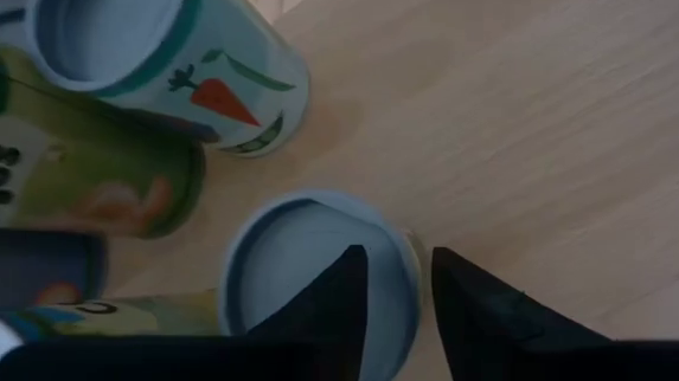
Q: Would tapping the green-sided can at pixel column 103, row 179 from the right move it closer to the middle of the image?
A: no
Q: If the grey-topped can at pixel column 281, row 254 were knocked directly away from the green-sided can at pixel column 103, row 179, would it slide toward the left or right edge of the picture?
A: right
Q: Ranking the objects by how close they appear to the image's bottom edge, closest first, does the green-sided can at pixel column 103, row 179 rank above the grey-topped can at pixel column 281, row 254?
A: no
